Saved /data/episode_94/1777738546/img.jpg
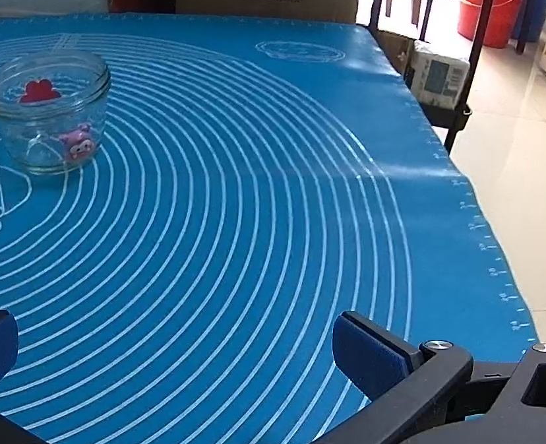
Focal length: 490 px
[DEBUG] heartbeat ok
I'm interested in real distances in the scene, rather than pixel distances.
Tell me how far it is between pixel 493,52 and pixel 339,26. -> around 179.0 cm
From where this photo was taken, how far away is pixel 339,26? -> around 55.7 cm
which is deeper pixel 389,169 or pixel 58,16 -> pixel 58,16
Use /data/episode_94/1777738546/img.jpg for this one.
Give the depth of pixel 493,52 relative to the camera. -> around 199.3 cm
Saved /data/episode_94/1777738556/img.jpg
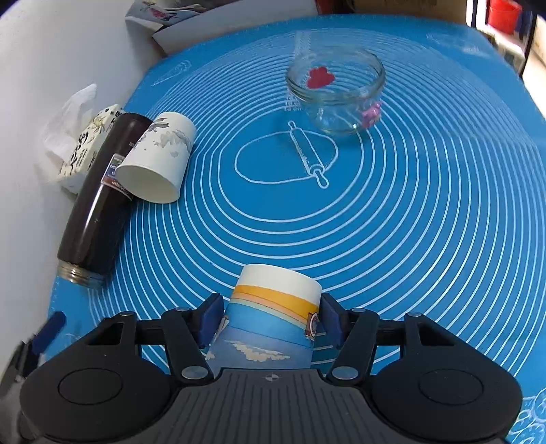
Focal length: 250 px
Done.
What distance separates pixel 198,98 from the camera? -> around 30.6 cm
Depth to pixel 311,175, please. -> around 20.8 cm
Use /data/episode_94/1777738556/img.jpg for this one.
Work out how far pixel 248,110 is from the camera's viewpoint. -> around 26.3 cm
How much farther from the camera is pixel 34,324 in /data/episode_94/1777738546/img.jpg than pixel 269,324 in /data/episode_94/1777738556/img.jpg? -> 10.3 cm
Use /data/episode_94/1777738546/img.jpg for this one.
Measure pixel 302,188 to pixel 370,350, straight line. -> around 19.9 cm
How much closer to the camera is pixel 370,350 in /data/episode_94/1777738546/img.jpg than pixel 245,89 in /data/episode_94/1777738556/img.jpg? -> 16.4 cm
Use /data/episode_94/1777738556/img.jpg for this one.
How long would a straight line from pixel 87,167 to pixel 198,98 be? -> around 18.2 cm
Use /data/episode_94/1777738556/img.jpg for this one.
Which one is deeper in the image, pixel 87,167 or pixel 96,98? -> pixel 96,98
